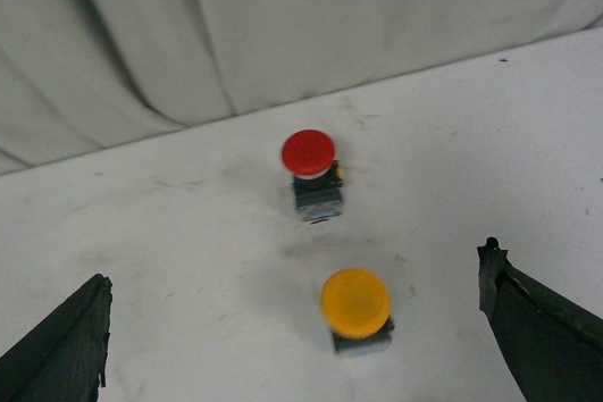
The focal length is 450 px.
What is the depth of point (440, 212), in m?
0.342
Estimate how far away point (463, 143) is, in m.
0.369
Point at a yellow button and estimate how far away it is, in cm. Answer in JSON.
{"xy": [353, 303], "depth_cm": 24.6}
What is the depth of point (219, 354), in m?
0.326
